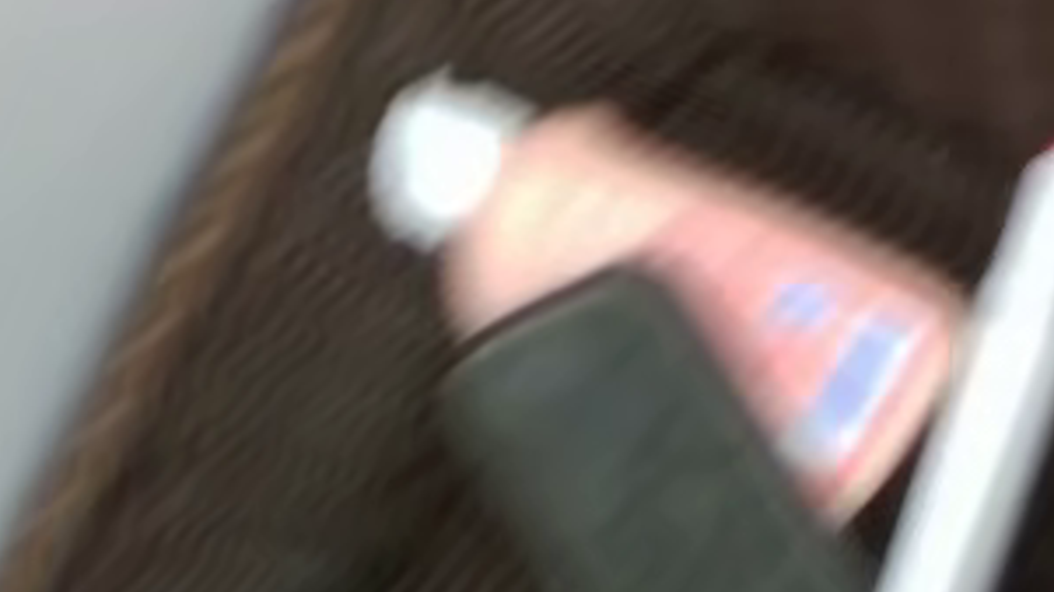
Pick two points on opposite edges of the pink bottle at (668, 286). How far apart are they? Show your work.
Real span ≈ 12.7 cm
Edge pixels: (377, 144), (927, 413)
Apparent span = sqrt((927 - 377)^2 + (413 - 144)^2) = 612 px
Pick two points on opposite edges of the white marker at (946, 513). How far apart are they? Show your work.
Real span ≈ 2.1 cm
Edge pixels: (907, 500), (1009, 536)
Apparent span = sqrt((1009 - 907)^2 + (536 - 500)^2) = 108 px
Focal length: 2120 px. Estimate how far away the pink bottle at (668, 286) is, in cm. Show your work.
Distance from the camera = focal length * real span / apparent span = 2120 * 12.7 / 612 = 44.0 cm
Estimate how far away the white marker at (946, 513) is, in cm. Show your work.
Distance from the camera = focal length * real span / apparent span = 2120 * 2.1 / 108 = 41.2 cm
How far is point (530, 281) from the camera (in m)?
0.472
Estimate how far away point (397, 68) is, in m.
0.439
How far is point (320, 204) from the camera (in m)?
0.447
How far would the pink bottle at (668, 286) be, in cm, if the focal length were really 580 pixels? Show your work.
Distance from the camera = focal length * real span / apparent span = 580 * 12.7 / 612 = 12.0 cm
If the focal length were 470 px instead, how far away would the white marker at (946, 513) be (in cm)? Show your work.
Distance from the camera = focal length * real span / apparent span = 470 * 2.1 / 108 = 9.1 cm
